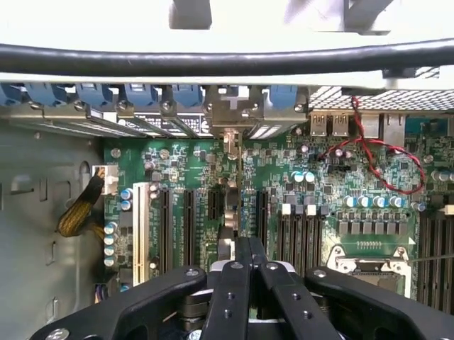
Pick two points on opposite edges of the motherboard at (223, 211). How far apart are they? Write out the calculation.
Real size ≈ 28.2 cm
Endpoints: (105, 211), (438, 211)
Size in pixels = 438 - 105 = 333 px
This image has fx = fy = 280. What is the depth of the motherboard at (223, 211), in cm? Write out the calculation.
Distance = focal length * real size / size in pixels = 280 * 28.2 / 333 = 23.7 cm
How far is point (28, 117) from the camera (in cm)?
12.9
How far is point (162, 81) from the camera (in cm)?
8.6
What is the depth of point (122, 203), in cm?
23.4
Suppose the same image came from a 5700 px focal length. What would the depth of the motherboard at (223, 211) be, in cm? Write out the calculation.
Distance = focal length * real size / size in pixels = 5700 * 28.2 / 333 = 482.7 cm
